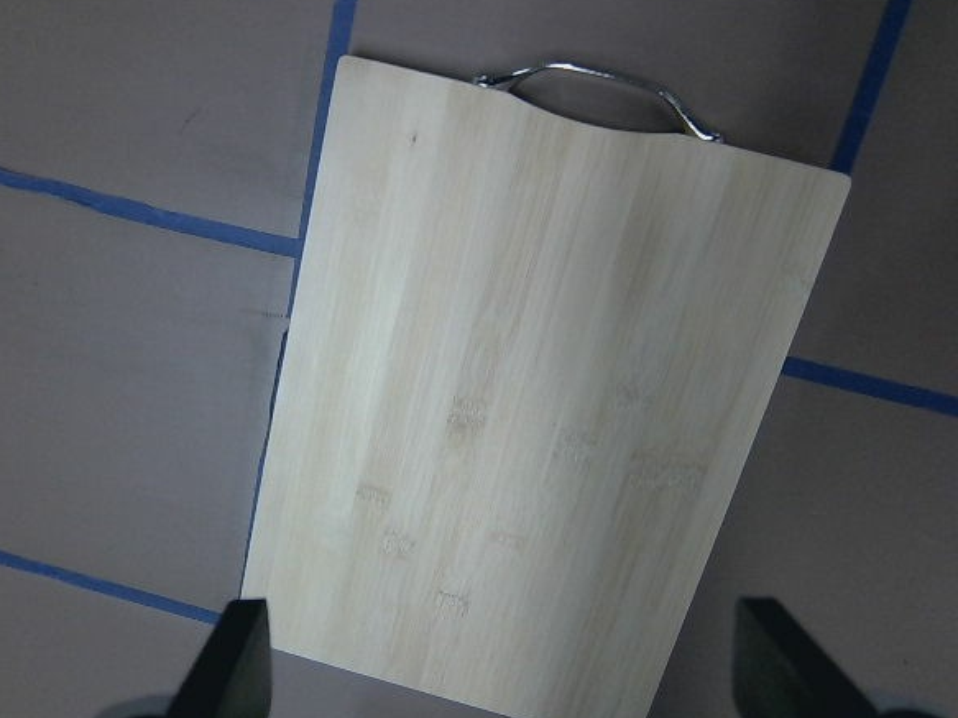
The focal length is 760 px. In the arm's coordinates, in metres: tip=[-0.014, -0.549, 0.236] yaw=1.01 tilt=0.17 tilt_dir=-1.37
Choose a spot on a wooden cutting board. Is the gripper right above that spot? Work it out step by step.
Wooden cutting board: at (548, 314)
Going straight down, the gripper lands at: (521, 355)
Error right in the picture ≈ 0.013 m
Error up in the picture ≈ 0.020 m
Picture right, in the arm's axes = (cos(yaw), sin(yaw)) = (cos(1.01), sin(1.01)) = (0.532, 0.847)
Picture up, in the arm's axes = (-sin(yaw), cos(yaw)) = (-0.847, 0.532)
Move = error right · picture right + error up · picture up = 0.013 · (0.532, 0.847) + 0.020 · (-0.847, 0.532) = (-0.010, 0.022) m
Target = tip + move = (-0.014, -0.549) + (-0.010, 0.022) = (-0.024, -0.527) m
Length of the move = √((-0.010)² + 0.022²) = 0.024 m
Lined up (within 0.02 m)? 0.024 ≥ 0.02, so no
